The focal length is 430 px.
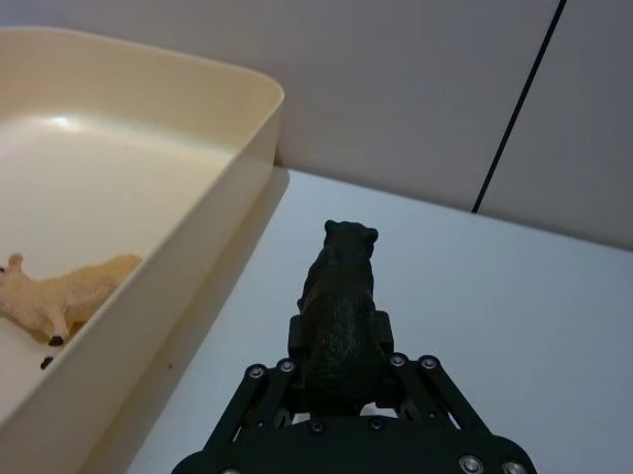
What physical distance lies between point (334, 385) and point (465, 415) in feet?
0.133

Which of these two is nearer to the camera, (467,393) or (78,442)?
(78,442)

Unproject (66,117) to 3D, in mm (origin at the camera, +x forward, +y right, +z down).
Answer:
(401, -228, -110)

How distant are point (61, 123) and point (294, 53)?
225 millimetres

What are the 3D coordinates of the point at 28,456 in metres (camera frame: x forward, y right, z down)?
(0.140, -0.092, 0.070)

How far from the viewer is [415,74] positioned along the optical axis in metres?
0.342

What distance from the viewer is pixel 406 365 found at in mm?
146

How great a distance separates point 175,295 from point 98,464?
80 mm

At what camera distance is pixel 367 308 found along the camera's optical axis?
15.4 cm

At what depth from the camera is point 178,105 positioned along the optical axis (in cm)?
38.1

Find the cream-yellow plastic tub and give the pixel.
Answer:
[252,116]

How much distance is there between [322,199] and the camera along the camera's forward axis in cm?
37.0

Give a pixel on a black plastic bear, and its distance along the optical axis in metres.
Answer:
(341, 268), 0.167 metres

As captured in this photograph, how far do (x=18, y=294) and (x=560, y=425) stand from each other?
0.299 metres

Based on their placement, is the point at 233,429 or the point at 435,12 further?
the point at 435,12

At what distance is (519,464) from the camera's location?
0.099m

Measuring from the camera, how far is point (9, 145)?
36.7cm

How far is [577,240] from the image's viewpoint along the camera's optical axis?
0.381 m
